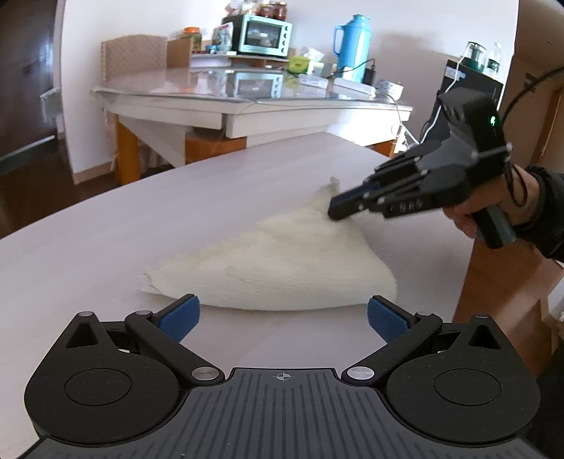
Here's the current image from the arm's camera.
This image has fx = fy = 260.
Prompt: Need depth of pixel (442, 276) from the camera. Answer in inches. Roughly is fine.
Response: ~10in.

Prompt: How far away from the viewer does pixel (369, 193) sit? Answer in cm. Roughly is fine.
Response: ~26cm.

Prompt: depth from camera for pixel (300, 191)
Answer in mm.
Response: ~347mm.

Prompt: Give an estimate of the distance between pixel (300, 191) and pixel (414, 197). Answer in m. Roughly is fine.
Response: ~0.17m.

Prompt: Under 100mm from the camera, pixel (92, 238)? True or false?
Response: False.

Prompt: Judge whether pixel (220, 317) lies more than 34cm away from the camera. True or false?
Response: False.

